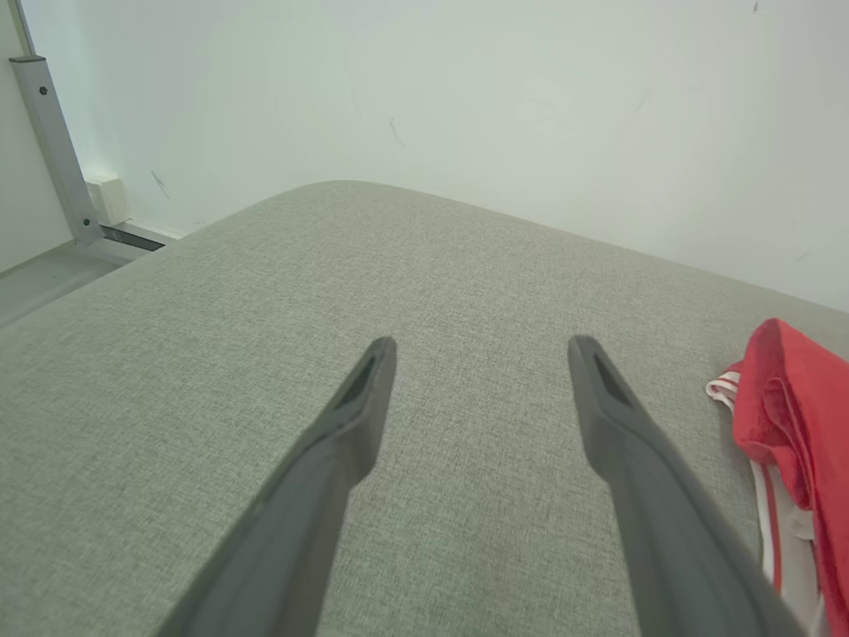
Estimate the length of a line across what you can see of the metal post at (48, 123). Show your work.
Physical size ≈ 29.1 cm
Edges: (26, 56), (88, 243)
Size in the image = √((88 - 26)² + (243 - 56)²) = 197 px
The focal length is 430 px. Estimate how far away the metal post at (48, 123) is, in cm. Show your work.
Depth = focal length · physical size / size in the image = 430 · 29.1 / 197 = 63.5 cm
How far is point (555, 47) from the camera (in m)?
0.513
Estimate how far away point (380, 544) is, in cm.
17.0
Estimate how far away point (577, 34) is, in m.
0.500
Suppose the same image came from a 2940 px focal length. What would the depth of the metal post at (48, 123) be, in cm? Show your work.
Depth = focal length · physical size / size in the image = 2940 · 29.1 / 197 = 434.3 cm
